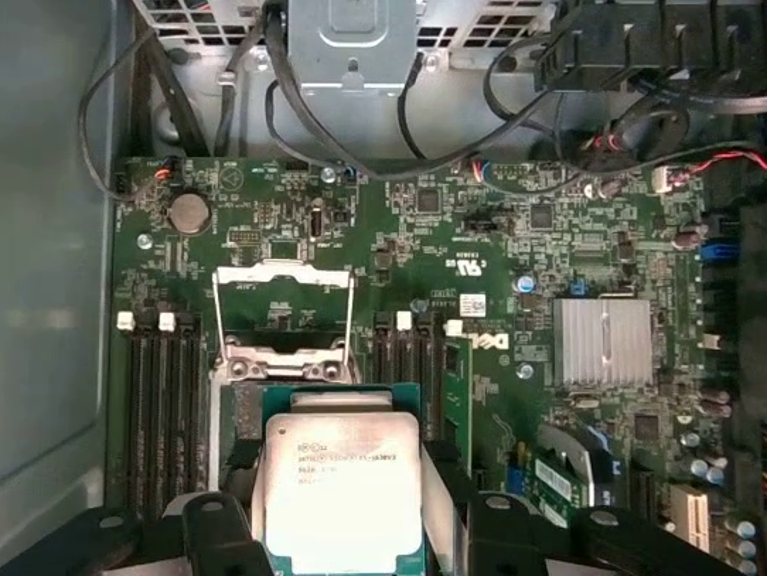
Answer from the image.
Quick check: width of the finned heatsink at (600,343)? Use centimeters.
That'd be about 4.7 cm.
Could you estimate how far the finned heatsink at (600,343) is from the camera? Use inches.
10.7 in from the camera.
